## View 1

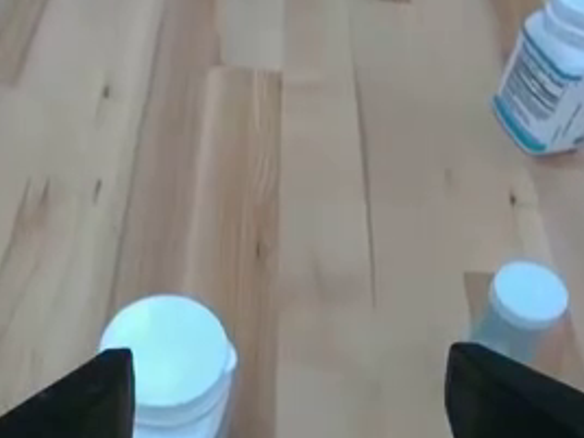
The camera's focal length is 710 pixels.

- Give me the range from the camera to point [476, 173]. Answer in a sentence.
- It's roughly 39 cm from the lens.
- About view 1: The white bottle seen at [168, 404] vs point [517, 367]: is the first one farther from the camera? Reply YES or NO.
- YES
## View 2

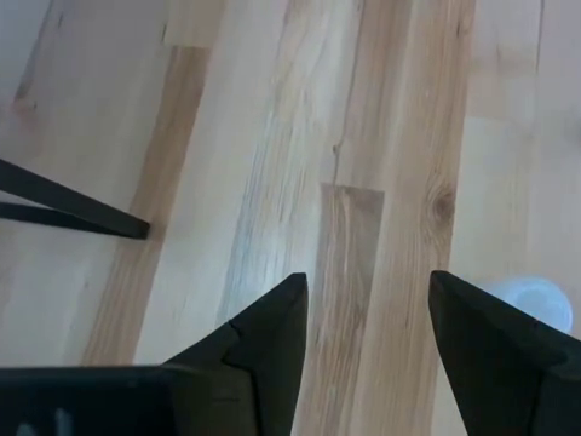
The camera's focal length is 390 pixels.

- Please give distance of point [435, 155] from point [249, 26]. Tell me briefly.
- Around 16 cm.
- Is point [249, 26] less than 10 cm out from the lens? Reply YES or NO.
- NO
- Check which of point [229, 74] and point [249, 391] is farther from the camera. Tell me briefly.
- Point [229, 74], I'd say.
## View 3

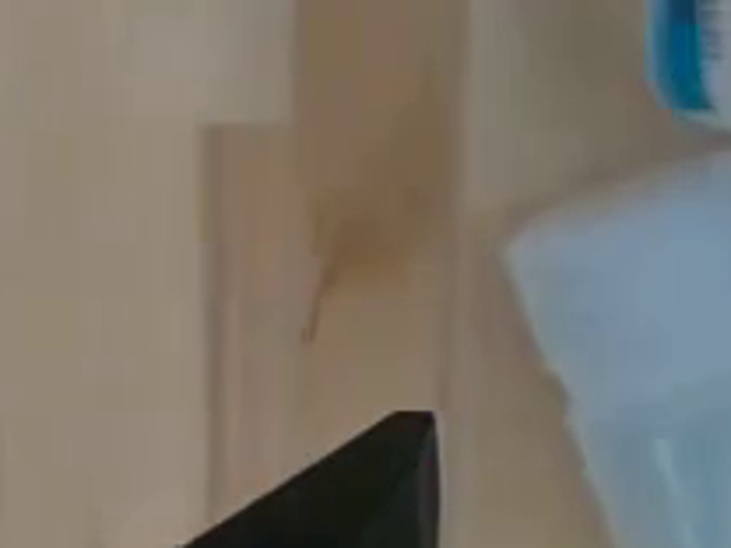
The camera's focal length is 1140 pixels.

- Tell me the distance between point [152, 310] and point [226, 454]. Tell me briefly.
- Around 4 cm, point to point.
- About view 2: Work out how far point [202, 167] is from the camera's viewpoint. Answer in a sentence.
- It's roughly 26 cm from the lens.
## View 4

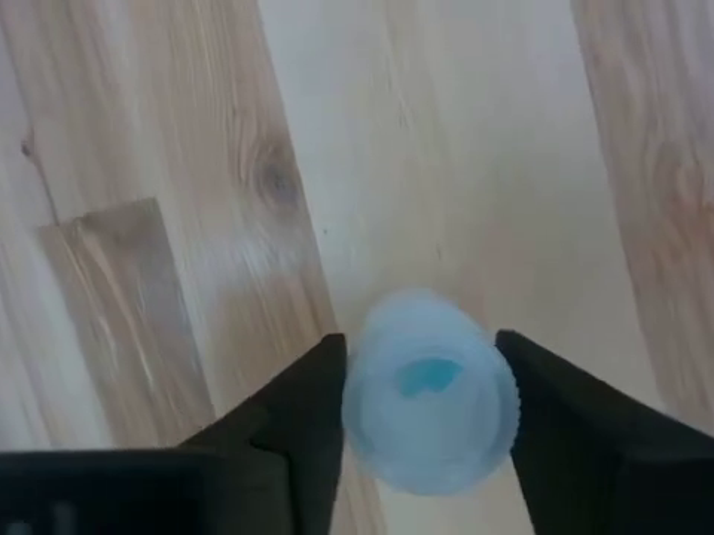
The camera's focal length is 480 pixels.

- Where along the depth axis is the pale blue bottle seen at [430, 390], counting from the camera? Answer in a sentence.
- The pale blue bottle seen at [430, 390] sits about 8 cm away.
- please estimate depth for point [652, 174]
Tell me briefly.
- Somewhere near 14 cm.
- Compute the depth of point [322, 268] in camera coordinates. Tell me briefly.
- 15 cm, roughly.
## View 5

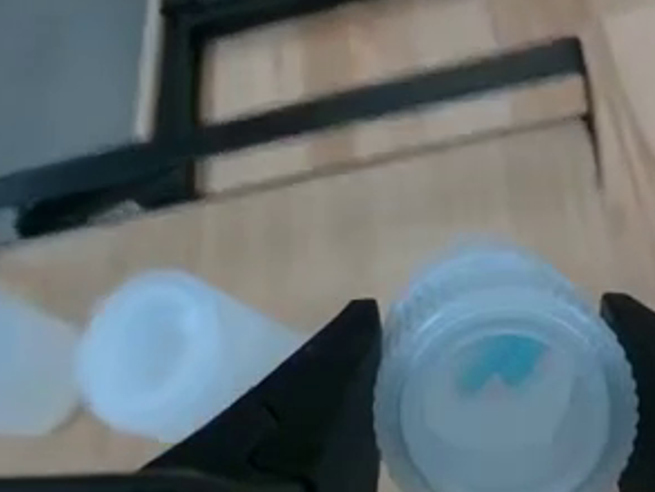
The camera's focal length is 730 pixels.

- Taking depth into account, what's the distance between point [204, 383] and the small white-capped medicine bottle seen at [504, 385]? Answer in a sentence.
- I get 7 cm.
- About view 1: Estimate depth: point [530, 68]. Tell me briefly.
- Approximately 39 cm.
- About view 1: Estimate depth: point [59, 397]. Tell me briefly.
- Looks like 8 cm.
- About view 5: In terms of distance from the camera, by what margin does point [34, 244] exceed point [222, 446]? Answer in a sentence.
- It's 16 cm deeper.
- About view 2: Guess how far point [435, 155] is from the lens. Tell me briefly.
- Looks like 24 cm.
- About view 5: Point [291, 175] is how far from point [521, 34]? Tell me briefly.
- About 22 cm.
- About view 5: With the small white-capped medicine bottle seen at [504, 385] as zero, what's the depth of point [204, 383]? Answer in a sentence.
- That's about 5 cm.
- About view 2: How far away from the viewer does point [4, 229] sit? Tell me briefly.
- Approximately 27 cm.
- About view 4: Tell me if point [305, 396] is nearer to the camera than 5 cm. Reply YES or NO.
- NO
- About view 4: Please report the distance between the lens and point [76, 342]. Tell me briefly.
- 15 cm from the camera.
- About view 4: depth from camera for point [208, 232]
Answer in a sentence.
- It's about 15 cm away.
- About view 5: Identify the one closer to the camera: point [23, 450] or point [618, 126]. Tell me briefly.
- Point [23, 450], by the look of it.
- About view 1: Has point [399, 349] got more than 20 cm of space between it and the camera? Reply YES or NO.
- YES
